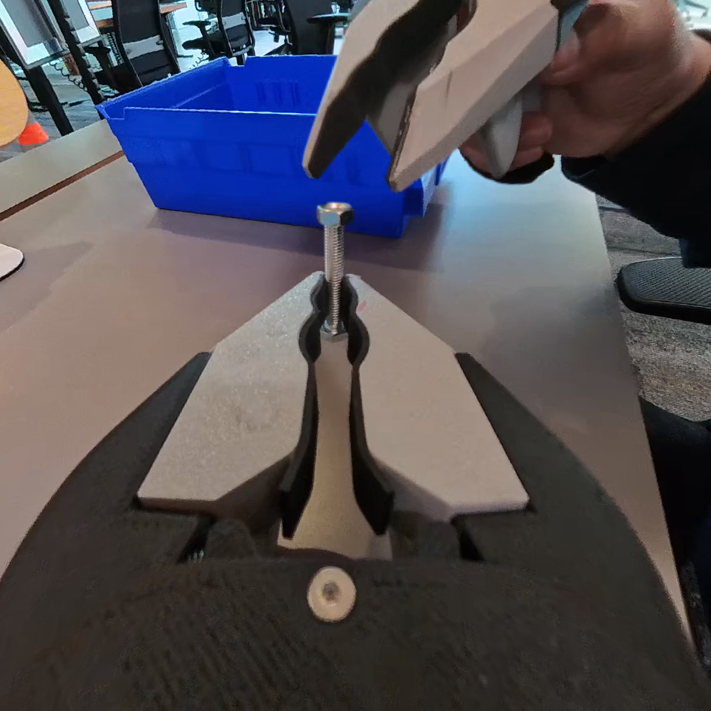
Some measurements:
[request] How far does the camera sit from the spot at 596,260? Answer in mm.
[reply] About 308 mm.
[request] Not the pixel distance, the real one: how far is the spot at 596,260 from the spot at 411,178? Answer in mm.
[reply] About 256 mm.
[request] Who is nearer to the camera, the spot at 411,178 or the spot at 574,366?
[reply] The spot at 411,178.
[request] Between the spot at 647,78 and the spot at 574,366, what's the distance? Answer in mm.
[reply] About 145 mm.
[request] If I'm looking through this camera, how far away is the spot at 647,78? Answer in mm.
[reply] About 175 mm.
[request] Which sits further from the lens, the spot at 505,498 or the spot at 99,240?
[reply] The spot at 99,240.
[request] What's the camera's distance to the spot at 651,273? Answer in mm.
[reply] About 390 mm.
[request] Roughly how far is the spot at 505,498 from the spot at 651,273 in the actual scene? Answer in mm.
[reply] About 424 mm.
